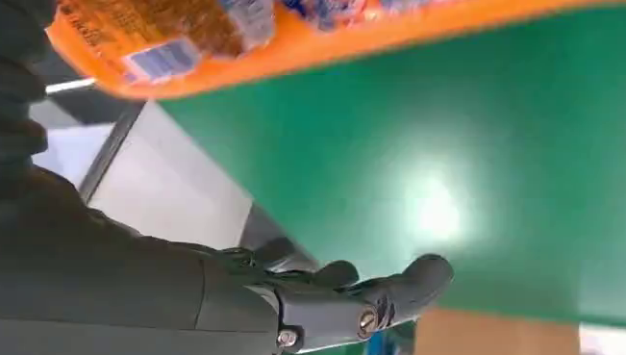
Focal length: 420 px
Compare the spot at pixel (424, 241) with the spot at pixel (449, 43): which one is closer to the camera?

The spot at pixel (449, 43).

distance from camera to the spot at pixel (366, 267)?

Approximately 523 mm.

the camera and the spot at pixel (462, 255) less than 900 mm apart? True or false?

True.

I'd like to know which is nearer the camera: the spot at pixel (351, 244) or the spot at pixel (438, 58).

The spot at pixel (438, 58).

